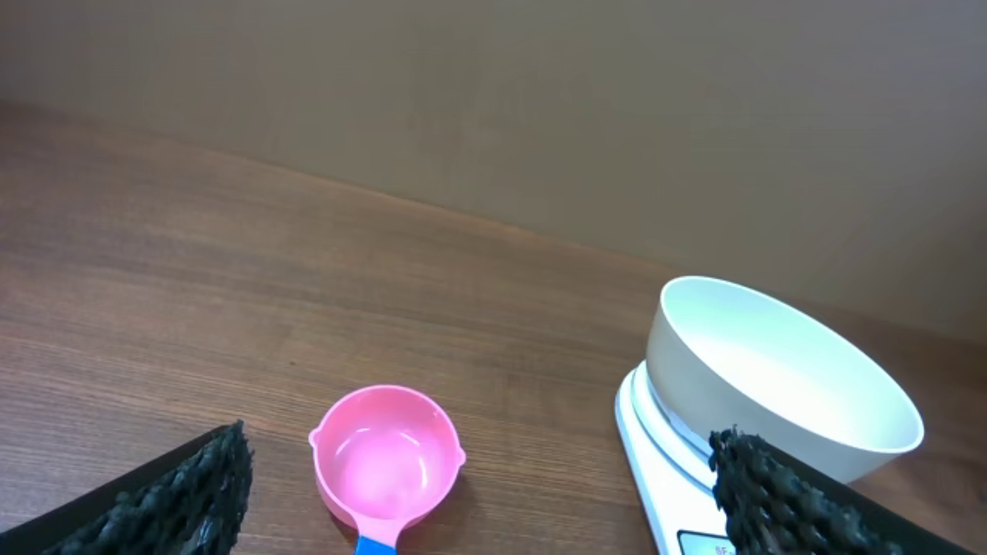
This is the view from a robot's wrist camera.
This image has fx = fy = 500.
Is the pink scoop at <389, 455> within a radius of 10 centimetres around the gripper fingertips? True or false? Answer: false
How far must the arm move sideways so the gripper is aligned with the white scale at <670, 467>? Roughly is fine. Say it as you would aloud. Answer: right: eleven centimetres
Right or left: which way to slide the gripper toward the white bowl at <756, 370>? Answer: right
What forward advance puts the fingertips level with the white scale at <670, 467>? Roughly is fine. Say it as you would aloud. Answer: sixteen centimetres
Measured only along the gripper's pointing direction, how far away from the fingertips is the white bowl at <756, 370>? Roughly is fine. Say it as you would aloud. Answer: twenty-five centimetres
